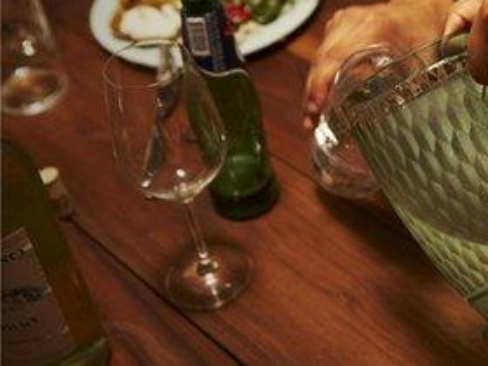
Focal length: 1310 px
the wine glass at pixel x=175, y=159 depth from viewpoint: 101.8 centimeters
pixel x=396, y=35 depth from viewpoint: 116.1 centimeters
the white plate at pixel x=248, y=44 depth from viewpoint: 133.1 centimeters
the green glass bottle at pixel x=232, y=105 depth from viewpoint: 112.6 centimeters
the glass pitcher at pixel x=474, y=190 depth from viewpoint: 85.6 centimeters
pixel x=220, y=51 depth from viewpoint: 106.7 centimeters
